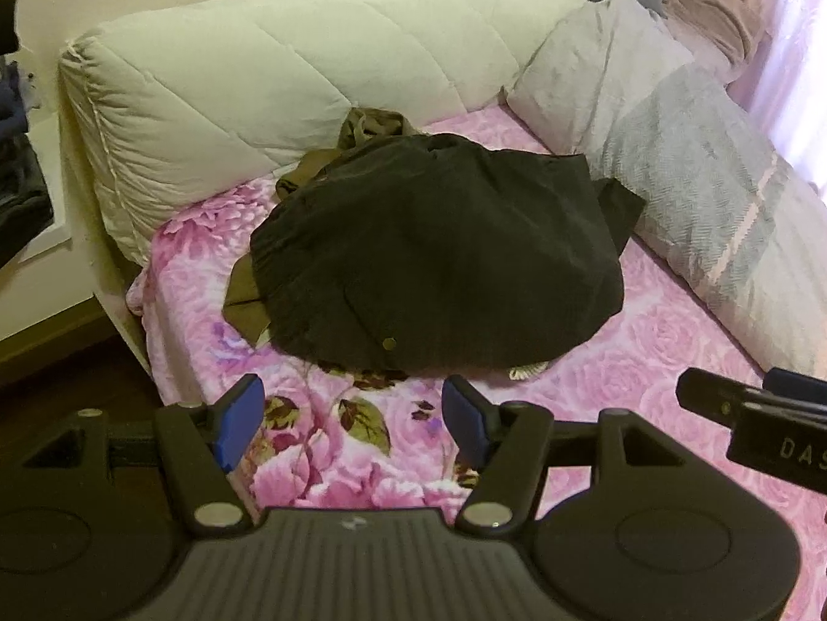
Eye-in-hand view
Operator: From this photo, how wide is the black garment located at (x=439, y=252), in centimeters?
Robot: approximately 27.5 cm
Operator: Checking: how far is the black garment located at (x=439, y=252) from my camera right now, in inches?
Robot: approximately 18.4 in
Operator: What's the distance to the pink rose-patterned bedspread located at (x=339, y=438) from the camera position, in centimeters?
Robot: approximately 48.3 cm
